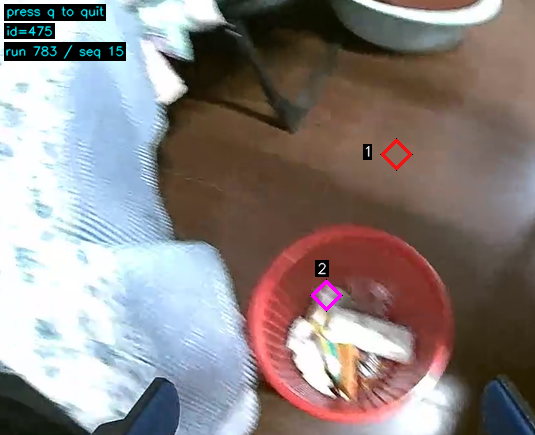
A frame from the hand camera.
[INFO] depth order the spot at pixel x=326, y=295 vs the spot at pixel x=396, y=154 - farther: spot at pixel x=396, y=154
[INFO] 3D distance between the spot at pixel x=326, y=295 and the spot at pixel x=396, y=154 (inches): 12.0
